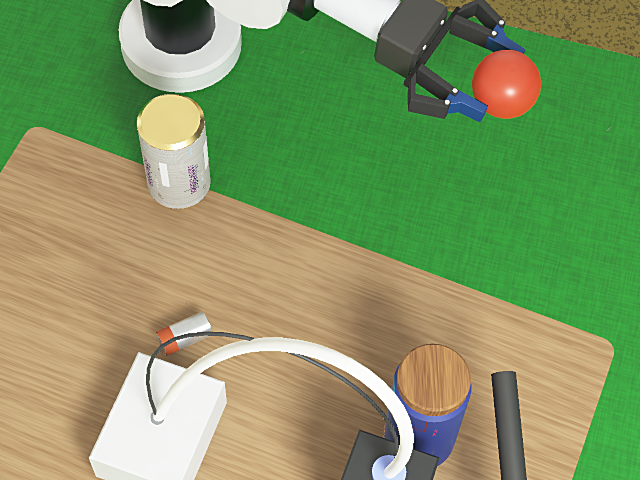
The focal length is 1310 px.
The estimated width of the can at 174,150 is 0.06 meters.
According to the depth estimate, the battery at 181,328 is 1.28 meters from the camera.
